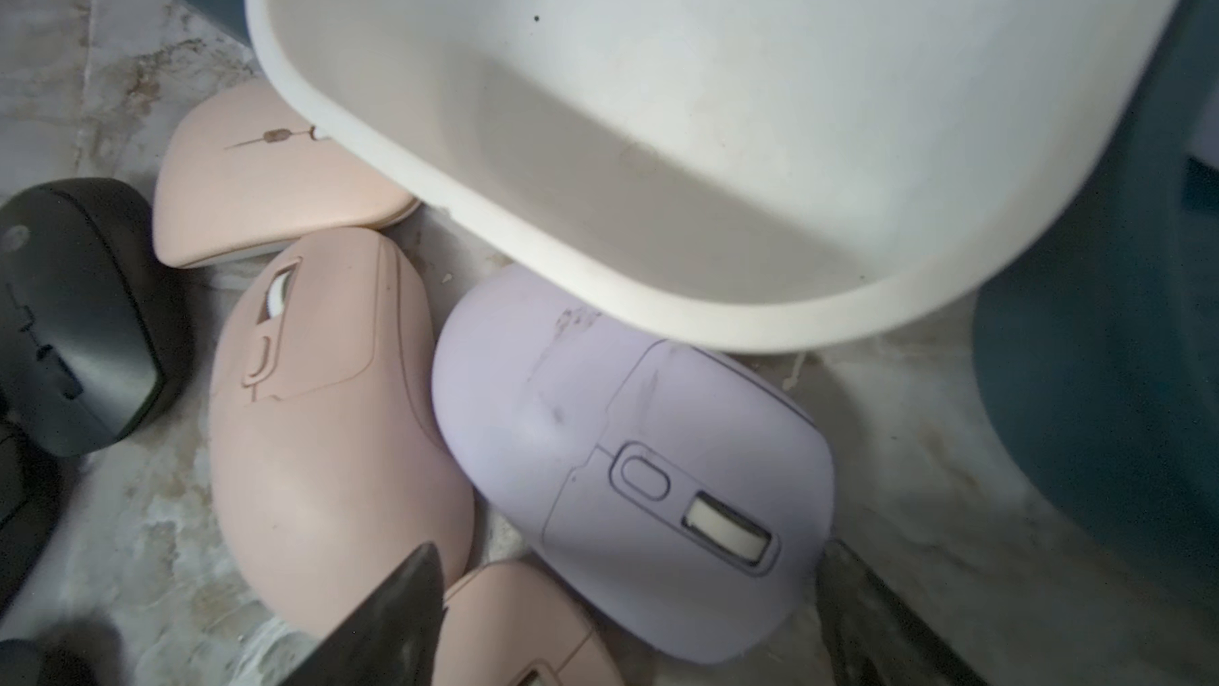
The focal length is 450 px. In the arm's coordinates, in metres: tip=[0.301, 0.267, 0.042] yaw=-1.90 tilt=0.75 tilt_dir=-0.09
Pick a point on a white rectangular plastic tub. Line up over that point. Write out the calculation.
White rectangular plastic tub: pixel (765, 119)
Going straight down, the gripper lands at: (634, 568)
Offset right in the picture ≈ 0.035 m
Offset up in the picture ≈ 0.109 m
Picture right, in the arm's axes = (cos(yaw), sin(yaw)) = (cos(-1.90), sin(-1.90)) = (-0.323, -0.946)
Picture up, in the arm's axes = (-sin(yaw), cos(yaw)) = (0.946, -0.323)
Move = offset right * picture right + offset up * picture up = 0.035 * (-0.323, -0.946) + 0.109 * (0.946, -0.323) = (0.092, -0.068) m
Target = tip + move = (0.301, 0.267) + (0.092, -0.068) = (0.393, 0.199) m
Length of the move = sqrt(0.092^2 + (-0.068)^2) = 0.114 m
Lined up before the move (within 0.02 m)? 0.114 >= 0.02, so no
